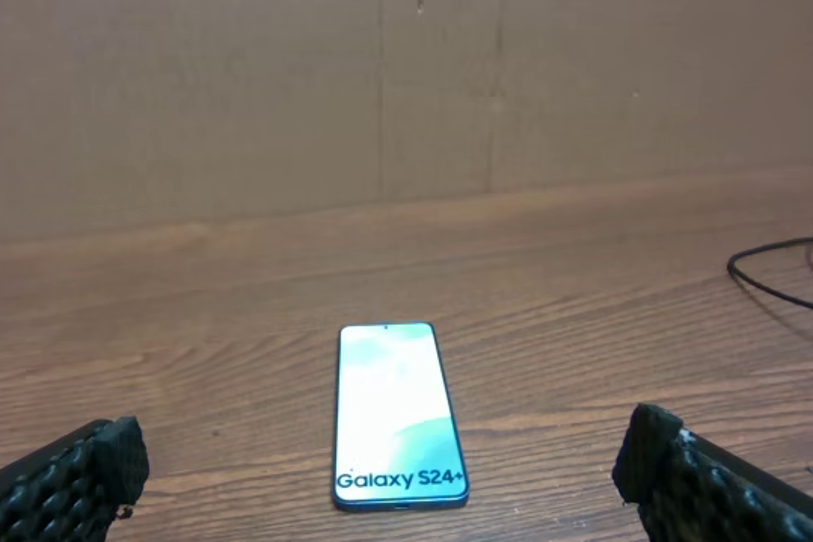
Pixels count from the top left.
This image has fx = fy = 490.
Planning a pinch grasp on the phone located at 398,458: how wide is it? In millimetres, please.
~73 mm
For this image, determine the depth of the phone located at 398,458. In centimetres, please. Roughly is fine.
~29 cm
